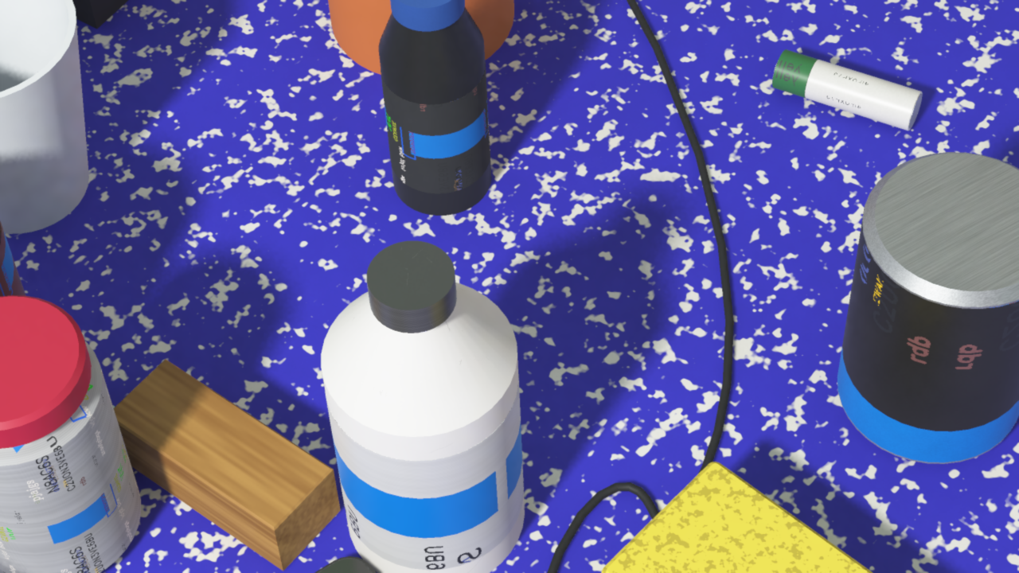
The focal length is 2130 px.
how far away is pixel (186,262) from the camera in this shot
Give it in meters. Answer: approximately 0.921 m
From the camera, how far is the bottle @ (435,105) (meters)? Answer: approximately 0.877 m
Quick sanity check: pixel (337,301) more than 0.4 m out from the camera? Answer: yes
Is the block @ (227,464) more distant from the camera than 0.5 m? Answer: yes
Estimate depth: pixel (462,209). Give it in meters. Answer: approximately 0.933 m
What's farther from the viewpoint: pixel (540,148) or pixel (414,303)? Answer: pixel (540,148)
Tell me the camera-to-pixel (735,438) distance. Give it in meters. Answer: approximately 0.857 m
